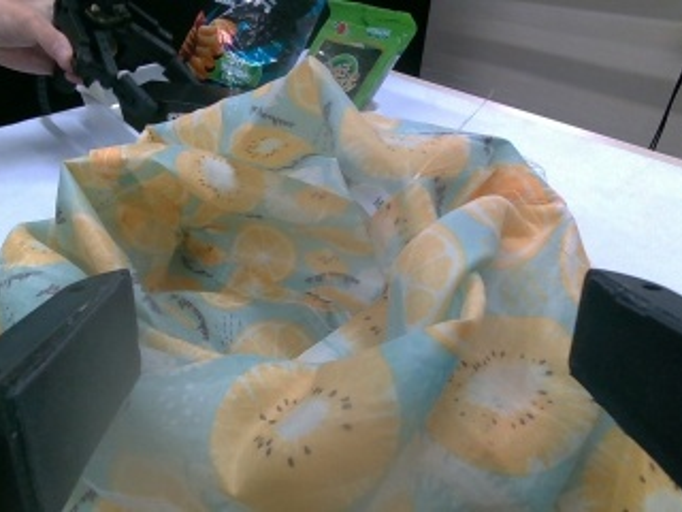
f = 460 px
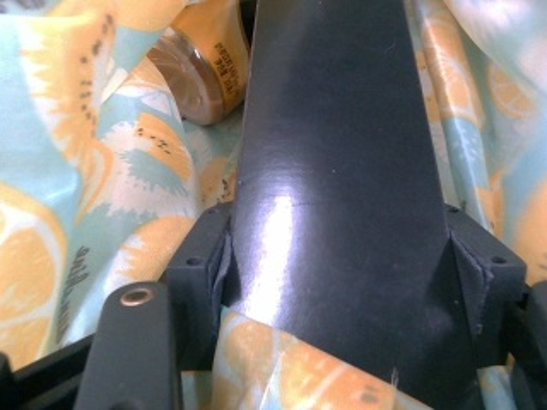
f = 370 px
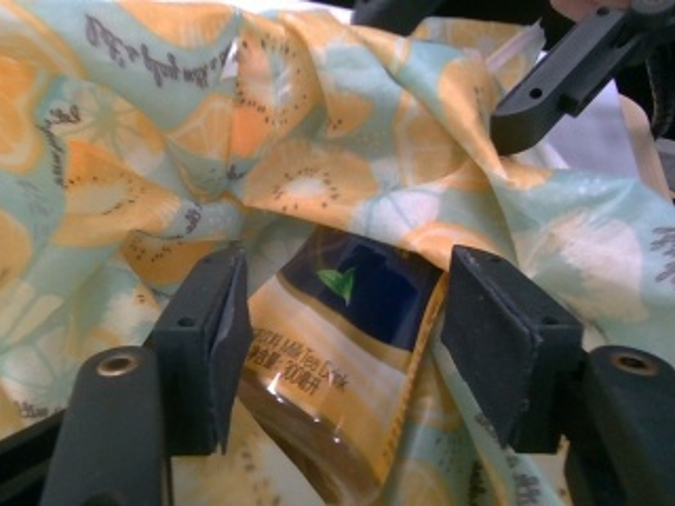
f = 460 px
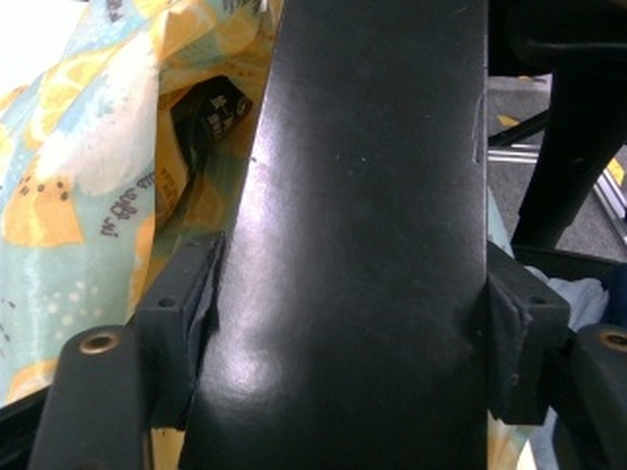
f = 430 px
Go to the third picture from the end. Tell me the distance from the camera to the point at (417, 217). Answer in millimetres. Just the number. 84
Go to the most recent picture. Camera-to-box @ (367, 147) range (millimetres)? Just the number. 99
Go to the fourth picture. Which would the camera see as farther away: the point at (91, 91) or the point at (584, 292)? point at (584, 292)
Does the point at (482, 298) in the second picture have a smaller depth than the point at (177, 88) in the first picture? Yes
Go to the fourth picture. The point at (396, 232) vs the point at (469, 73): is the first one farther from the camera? No
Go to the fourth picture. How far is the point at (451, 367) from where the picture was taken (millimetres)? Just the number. 79
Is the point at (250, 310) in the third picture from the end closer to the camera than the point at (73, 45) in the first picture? Yes
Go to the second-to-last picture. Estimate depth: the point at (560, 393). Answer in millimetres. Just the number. 72
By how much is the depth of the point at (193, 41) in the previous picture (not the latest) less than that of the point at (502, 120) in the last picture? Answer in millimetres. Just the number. 1378
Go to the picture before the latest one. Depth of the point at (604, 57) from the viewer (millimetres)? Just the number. 131
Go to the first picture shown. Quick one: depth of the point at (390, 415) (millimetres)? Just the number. 93
